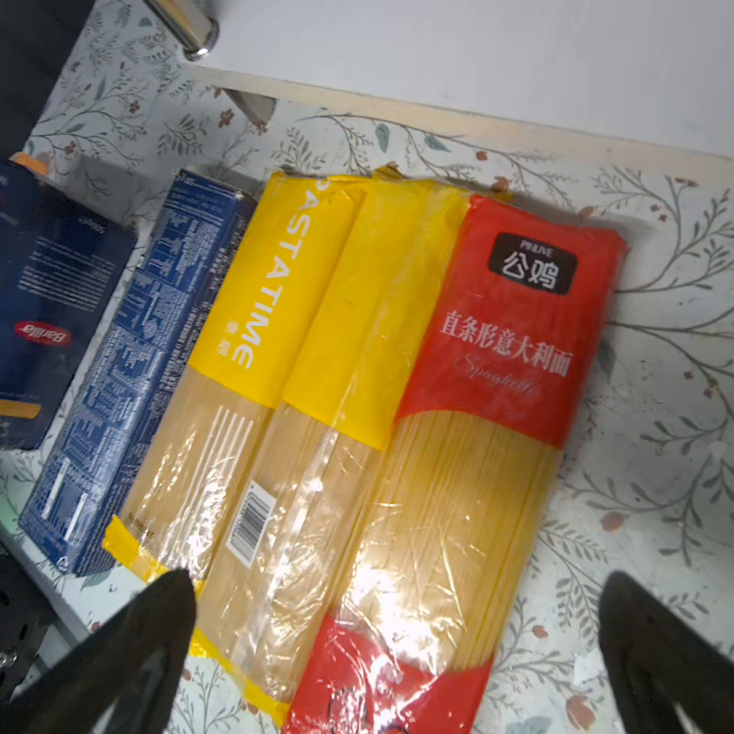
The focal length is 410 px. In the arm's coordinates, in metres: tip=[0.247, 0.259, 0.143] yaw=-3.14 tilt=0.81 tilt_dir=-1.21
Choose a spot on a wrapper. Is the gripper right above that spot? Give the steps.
Wrapper: pixel (399, 667)
Going straight down, the gripper lands at: (480, 545)
Offset right in the picture: about -0.039 m
Offset up in the picture: about -0.051 m
Picture right, in the arm's axes = (cos(yaw), sin(yaw)) = (cos(-3.14), sin(-3.14)) = (-1.000, -0.002)
Picture up, in the arm's axes = (-sin(yaw), cos(yaw)) = (0.002, -1.000)
Move = offset right * picture right + offset up * picture up = -0.039 * (-1.000, -0.002) + (-0.051) * (0.002, -1.000) = (0.039, 0.051) m
Goal = tip + move = (0.247, 0.259) + (0.039, 0.051) = (0.286, 0.310) m
Length of the move = sqrt(0.039^2 + 0.051^2) = 0.064 m
Lined up (within 0.02 m)? 0.064 >= 0.02, so no
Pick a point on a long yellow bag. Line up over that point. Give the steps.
Long yellow bag: pixel (288, 533)
Going straight down, the gripper lands at: (480, 545)
Offset right in the picture: about -0.102 m
Offset up in the picture: about 0.000 m
Picture right, in the arm's axes = (cos(yaw), sin(yaw)) = (cos(-3.14), sin(-3.14)) = (-1.000, -0.002)
Picture up, in the arm's axes = (-sin(yaw), cos(yaw)) = (0.002, -1.000)
Move = offset right * picture right + offset up * picture up = -0.102 * (-1.000, -0.002) + 0.000 * (0.002, -1.000) = (0.102, 0.000) m
Goal = tip + move = (0.247, 0.259) + (0.102, 0.000) = (0.349, 0.259) m
Length of the move = sqrt(0.102^2 + 0.000^2) = 0.102 m
Lined up before the move (within 0.02 m)? 0.102 >= 0.02, so no
